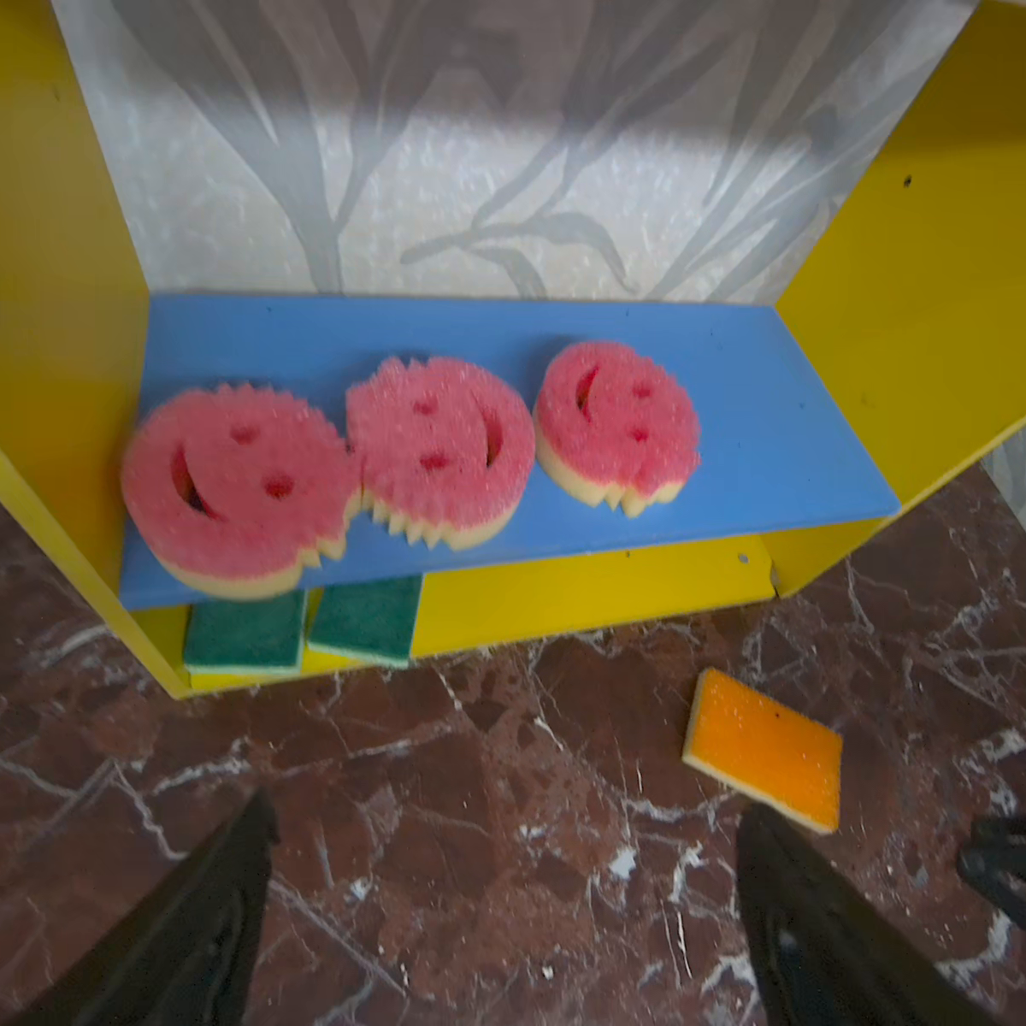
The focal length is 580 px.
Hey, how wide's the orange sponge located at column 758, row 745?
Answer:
~7.3cm
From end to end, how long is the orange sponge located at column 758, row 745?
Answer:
~12.0cm
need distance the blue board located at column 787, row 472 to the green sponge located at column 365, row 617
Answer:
~31.3cm
